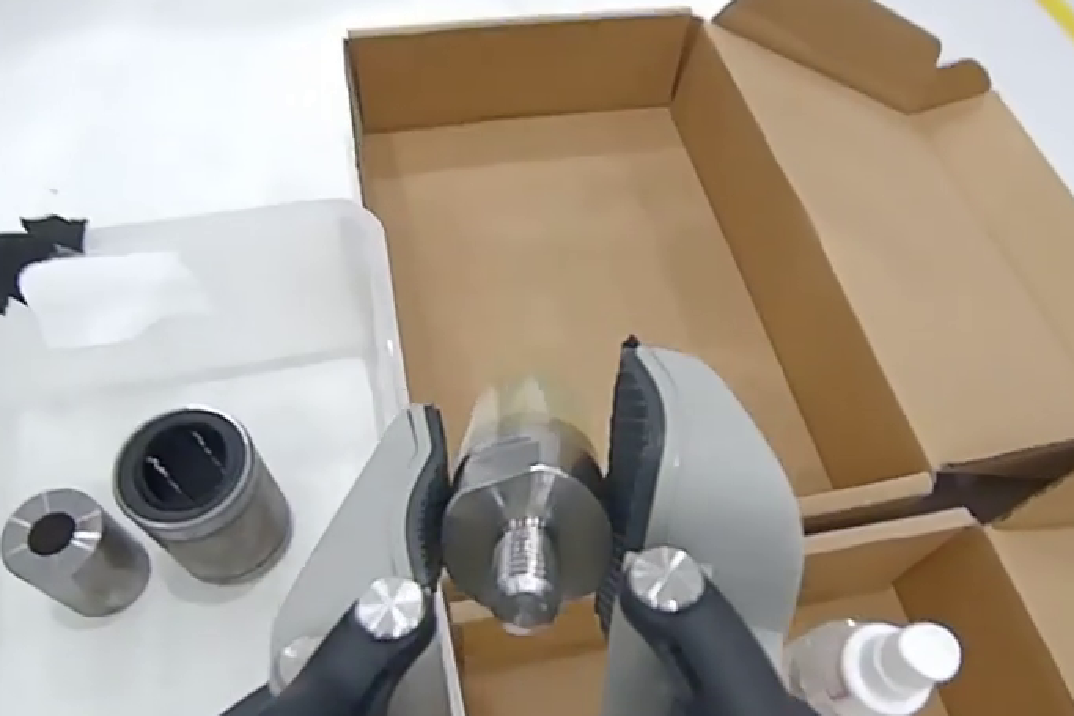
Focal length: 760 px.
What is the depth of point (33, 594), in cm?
32.2
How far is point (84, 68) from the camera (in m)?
0.49
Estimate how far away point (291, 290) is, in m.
0.34
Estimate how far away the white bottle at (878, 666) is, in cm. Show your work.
Physical size ≈ 3.4 cm
Edges: (831, 622), (922, 708)
Size in the image = √((922 - 831)² + (708 - 622)²) = 125 px
Distance from the camera = focal length × physical size / size in the image = 760 × 3.4 / 125 = 20.7 cm
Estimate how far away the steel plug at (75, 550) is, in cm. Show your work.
Physical size ≈ 5.9 cm
Edges: (15, 511), (140, 593)
Size in the image = √((140 - 15)² + (593 - 511)²) = 149 px
Distance from the camera = focal length × physical size / size in the image = 760 × 5.9 / 149 = 30.1 cm
